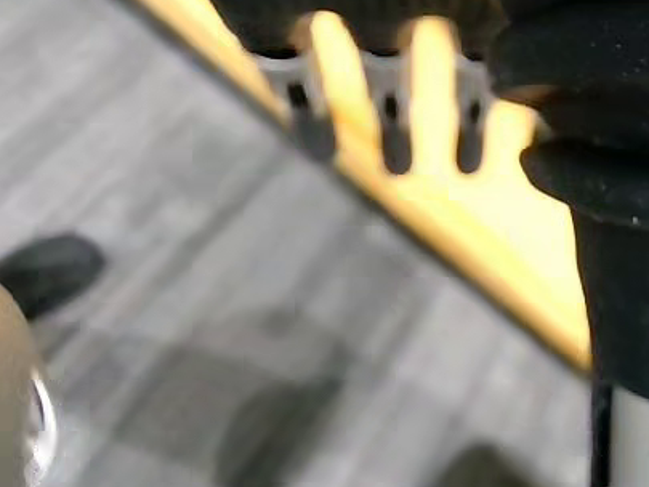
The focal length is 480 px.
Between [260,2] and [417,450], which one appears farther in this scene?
[417,450]

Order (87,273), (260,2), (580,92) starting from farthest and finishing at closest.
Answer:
(87,273) > (260,2) > (580,92)

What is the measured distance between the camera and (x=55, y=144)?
0.531 meters

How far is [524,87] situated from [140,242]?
506 millimetres

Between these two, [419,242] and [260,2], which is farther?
[419,242]

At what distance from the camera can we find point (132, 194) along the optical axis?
535 mm

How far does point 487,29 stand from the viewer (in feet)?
0.330

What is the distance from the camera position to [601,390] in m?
0.071

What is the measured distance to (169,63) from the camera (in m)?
0.561

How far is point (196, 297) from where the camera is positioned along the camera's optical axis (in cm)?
52.8

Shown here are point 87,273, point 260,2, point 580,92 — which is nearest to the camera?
point 580,92

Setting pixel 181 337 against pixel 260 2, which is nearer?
pixel 260 2

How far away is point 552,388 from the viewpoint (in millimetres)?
600

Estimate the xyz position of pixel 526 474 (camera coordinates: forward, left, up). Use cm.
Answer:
(56.9, -25.5, -29.4)

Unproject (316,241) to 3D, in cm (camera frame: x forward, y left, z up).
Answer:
(56.0, 0.6, 0.2)

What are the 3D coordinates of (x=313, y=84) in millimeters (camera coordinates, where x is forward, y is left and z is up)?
(144, 2, 45)

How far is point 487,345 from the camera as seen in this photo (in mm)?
587

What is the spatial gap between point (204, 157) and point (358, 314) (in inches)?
9.32

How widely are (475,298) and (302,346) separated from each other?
0.227 metres

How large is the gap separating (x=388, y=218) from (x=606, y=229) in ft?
1.718

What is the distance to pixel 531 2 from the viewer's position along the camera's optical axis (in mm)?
63

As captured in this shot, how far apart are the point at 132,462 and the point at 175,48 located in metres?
0.419

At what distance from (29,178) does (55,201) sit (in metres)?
0.029
